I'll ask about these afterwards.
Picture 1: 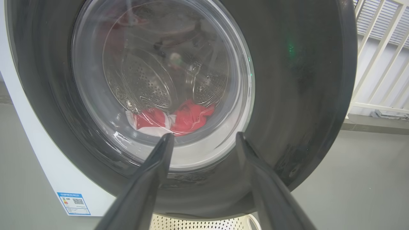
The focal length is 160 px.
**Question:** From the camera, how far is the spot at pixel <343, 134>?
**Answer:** 130.5 centimetres.

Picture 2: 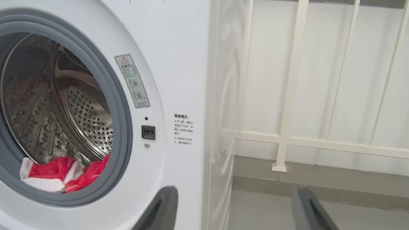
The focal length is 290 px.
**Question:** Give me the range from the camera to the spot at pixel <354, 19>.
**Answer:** Around 126.8 centimetres.

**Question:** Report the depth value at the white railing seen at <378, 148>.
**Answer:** Maybe 127.9 centimetres.

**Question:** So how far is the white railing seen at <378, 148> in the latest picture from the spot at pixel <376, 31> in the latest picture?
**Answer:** Around 52.5 centimetres, point to point.

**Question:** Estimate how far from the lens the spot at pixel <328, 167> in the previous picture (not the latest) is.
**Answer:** Roughly 90.6 centimetres from the viewpoint.

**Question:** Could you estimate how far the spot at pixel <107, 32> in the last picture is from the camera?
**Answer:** 46.7 centimetres, roughly.

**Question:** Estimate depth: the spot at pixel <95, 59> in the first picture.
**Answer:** It's 29.4 centimetres away.

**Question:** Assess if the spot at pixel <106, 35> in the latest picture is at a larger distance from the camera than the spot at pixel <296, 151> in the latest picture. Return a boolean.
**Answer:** False

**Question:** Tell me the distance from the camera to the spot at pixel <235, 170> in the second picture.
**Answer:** Roughly 135.6 centimetres.

